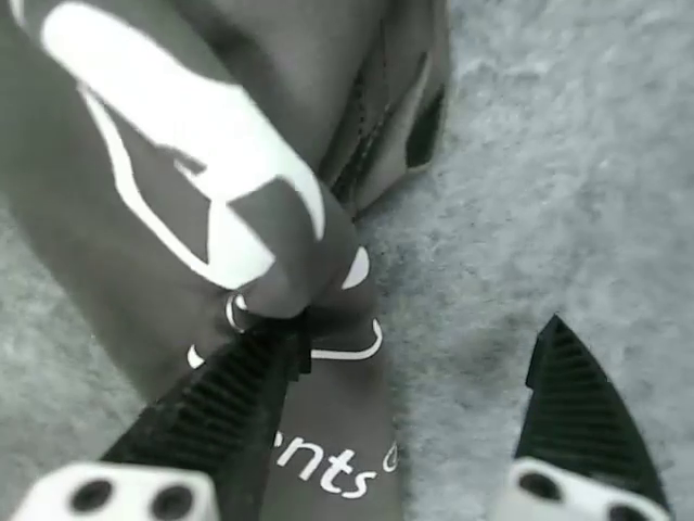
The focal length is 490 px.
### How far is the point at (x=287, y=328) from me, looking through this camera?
11.8 cm

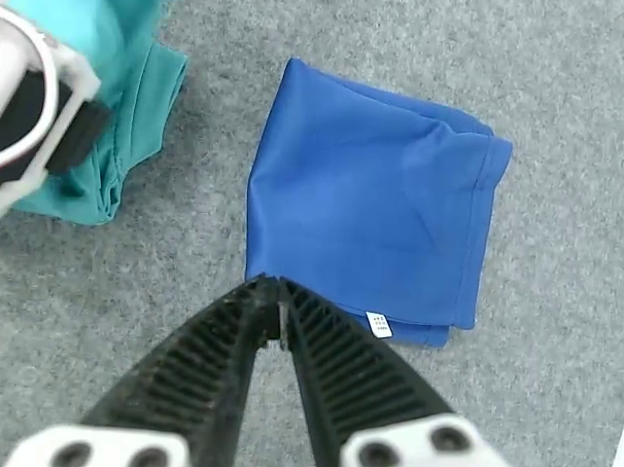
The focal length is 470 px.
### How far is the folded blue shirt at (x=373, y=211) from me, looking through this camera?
31.4 cm

